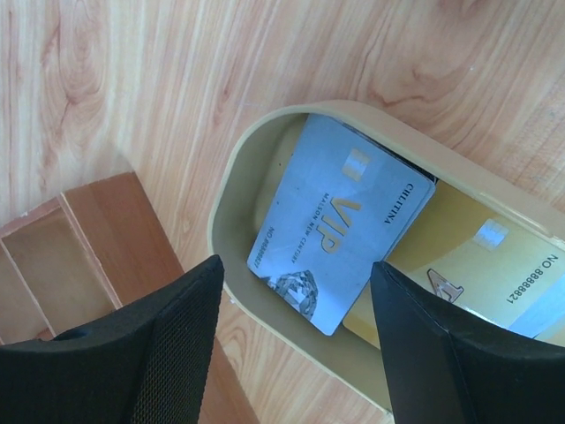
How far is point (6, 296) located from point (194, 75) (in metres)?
0.26

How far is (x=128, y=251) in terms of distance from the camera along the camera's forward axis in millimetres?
226

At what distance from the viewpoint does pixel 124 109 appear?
23.2 cm

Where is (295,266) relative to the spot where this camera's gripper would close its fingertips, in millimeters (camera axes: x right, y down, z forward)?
(0, 5, 27)

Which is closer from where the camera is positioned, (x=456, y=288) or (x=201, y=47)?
(x=456, y=288)

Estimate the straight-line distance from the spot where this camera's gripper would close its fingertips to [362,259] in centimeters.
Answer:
2.9

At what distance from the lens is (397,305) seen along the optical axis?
105mm

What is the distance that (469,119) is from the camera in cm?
14.6

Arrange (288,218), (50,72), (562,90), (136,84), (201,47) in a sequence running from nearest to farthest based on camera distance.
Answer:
(562,90)
(288,218)
(201,47)
(136,84)
(50,72)

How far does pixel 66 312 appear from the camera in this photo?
0.27m

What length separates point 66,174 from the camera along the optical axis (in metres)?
0.28

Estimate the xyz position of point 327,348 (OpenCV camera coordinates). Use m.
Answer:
(0.020, 0.062, 0.173)

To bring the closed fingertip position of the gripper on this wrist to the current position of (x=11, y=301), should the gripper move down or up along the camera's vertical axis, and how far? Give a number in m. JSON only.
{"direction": "down", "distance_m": 0.053}

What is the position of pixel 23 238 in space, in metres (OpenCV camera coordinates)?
(-0.175, 0.018, 0.263)

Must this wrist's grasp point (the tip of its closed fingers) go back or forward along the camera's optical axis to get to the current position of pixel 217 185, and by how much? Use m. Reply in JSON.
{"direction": "forward", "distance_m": 0.069}

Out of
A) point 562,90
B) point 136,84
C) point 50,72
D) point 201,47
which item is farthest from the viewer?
point 50,72

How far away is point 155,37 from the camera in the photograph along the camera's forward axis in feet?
0.67

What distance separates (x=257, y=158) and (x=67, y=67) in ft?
0.52

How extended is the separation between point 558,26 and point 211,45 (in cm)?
14.5

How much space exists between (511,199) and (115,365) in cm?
12.1

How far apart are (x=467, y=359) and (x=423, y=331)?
0.02m

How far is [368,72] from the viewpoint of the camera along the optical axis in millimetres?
159

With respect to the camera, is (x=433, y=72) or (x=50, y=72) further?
(x=50, y=72)

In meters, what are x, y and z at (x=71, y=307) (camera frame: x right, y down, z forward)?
(-0.150, 0.068, 0.276)

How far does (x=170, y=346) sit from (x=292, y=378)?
0.570 feet

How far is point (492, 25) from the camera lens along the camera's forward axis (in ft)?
0.44
